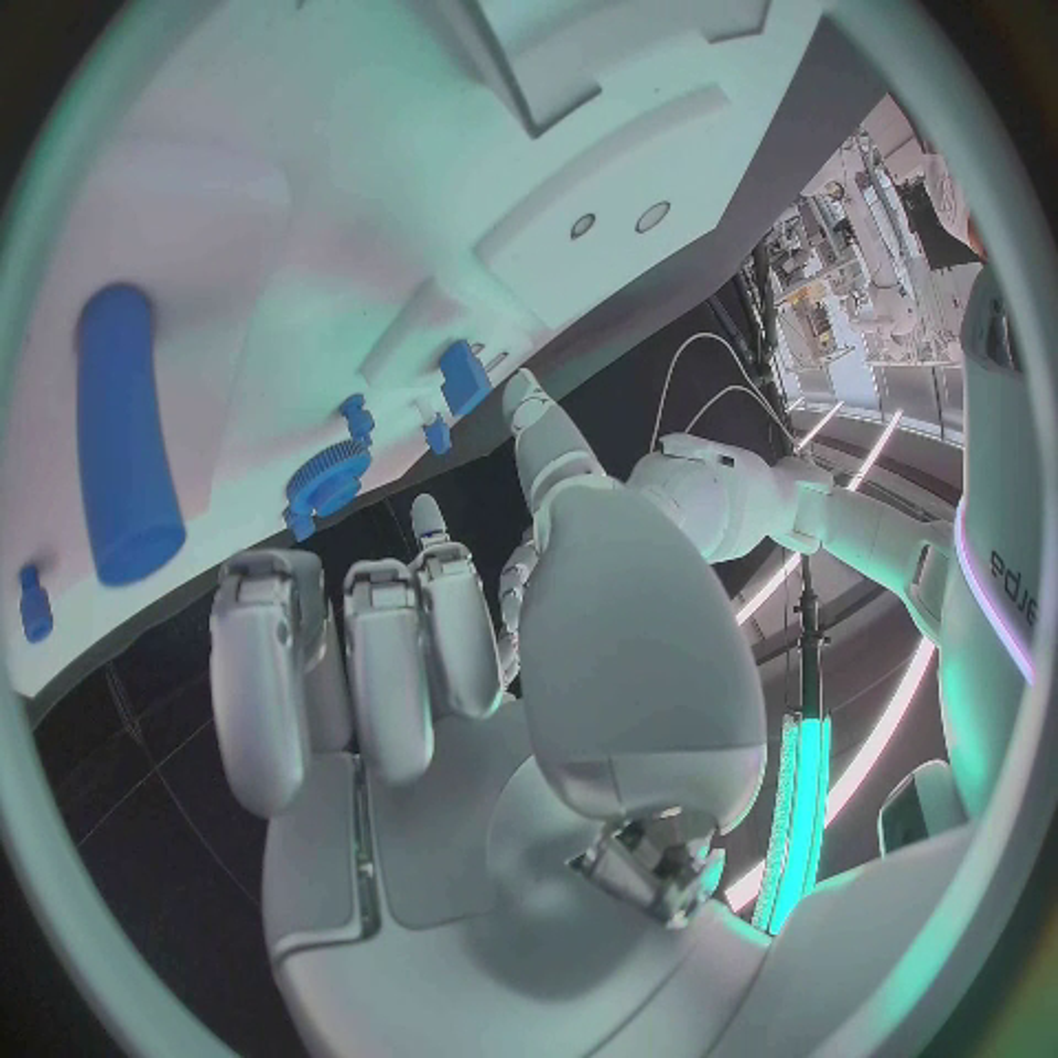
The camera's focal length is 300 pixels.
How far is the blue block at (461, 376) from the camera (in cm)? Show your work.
Actual span ≈ 2.1 cm
Edge pixels: (443, 386), (480, 367)
Apparent span = √((480 - 443)² + (386 - 367)²) = 42 px
Depth = focal length × actual span / apparent span = 300 × 2.1 / 42 = 15.0 cm
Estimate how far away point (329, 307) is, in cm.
7.5
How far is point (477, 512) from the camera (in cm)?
99.0
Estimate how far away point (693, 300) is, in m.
0.409
